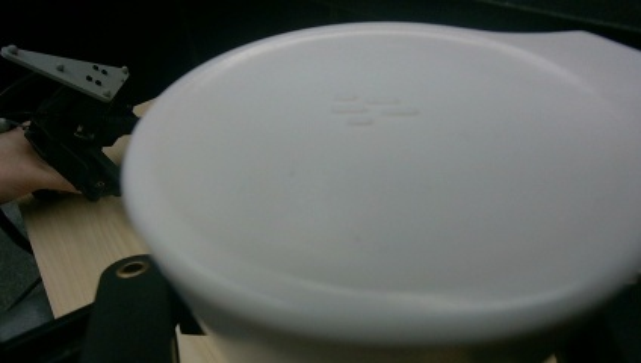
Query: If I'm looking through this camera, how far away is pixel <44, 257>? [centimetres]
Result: Close to 27.2 centimetres.
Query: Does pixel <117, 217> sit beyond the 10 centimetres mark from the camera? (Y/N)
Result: Y
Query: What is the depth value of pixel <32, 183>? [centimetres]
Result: Around 29.9 centimetres.
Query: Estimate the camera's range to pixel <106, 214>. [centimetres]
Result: Estimated at 30.2 centimetres.
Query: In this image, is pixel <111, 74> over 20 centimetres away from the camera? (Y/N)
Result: Y
